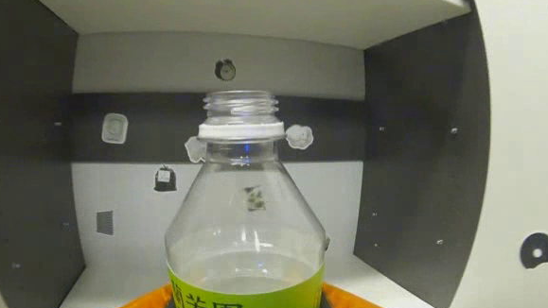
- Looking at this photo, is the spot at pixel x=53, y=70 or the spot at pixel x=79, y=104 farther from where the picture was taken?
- The spot at pixel x=79, y=104
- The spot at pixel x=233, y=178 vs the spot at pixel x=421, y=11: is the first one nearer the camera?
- Yes
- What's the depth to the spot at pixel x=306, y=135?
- 51.1 cm
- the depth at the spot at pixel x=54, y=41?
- 29.3 cm
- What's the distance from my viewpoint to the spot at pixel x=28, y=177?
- 25.8 cm
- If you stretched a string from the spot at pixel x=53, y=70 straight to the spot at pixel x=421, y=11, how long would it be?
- 49.0 cm
